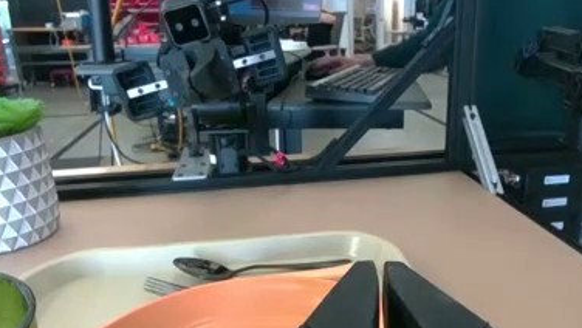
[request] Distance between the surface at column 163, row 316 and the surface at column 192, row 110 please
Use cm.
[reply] 38.3
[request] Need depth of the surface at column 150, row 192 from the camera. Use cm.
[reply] 79.2
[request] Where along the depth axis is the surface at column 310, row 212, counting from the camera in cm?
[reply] 68.4
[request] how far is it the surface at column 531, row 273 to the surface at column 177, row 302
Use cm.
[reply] 35.0
